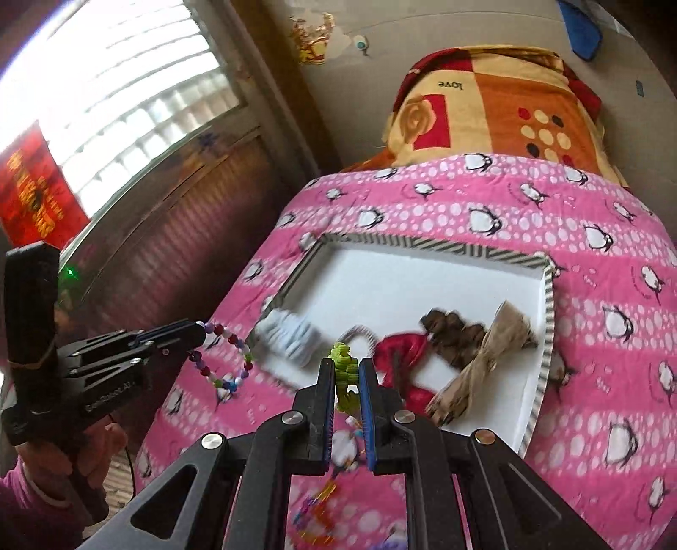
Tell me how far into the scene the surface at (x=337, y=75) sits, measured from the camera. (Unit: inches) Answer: 21.9 inches or so.
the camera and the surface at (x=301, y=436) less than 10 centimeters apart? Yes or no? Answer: yes
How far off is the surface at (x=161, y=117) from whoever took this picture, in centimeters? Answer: Close to 35.1 centimeters.
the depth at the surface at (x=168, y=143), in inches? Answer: I'd estimate 15.2 inches.
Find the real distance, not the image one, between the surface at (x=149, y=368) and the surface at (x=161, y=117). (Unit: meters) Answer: Roughly 0.556 meters in a straight line.
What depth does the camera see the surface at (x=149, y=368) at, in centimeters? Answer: 11.9 centimeters.
